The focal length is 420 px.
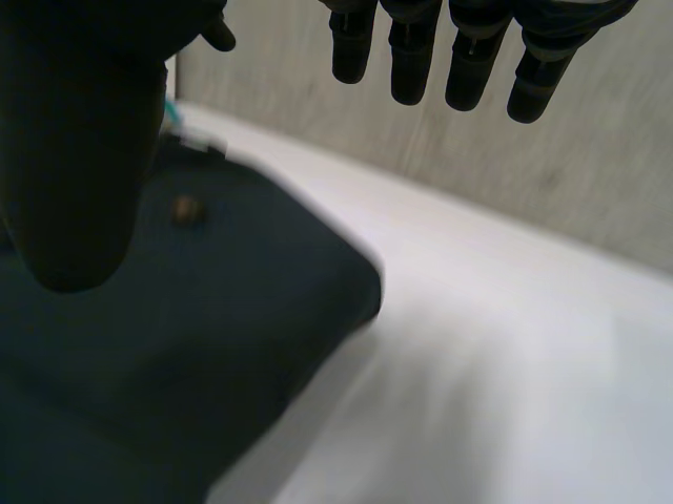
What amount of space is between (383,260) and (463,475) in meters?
0.21

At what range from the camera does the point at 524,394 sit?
0.26 metres

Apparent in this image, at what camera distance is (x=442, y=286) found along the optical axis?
37.0 cm

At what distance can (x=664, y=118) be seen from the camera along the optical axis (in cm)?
47.3

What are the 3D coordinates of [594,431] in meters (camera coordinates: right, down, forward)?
(0.157, 0.109, 0.245)

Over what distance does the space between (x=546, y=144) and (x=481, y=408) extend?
16.96 inches

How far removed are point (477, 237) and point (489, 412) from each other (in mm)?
292

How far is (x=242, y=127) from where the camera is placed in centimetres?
80.9

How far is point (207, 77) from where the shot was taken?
2.849ft

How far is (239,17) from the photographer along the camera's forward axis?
0.78 m

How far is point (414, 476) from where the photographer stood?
197 mm

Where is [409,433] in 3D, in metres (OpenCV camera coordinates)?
(0.041, 0.098, 0.219)

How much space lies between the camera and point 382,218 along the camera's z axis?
1.606 ft

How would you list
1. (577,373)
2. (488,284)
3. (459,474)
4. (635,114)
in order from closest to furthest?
(459,474) < (577,373) < (488,284) < (635,114)

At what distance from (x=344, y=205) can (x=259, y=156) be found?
0.637 ft

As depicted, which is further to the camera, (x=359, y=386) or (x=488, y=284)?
(x=488, y=284)

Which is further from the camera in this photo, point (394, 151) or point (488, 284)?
point (394, 151)

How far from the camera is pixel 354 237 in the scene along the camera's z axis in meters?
0.42

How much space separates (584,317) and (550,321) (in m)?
0.05

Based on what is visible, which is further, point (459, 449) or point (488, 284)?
point (488, 284)

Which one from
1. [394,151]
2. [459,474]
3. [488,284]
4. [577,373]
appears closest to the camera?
[459,474]

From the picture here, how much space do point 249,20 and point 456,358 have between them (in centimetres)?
73.8

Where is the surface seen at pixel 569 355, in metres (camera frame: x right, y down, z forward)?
(0.179, 0.081, 0.311)
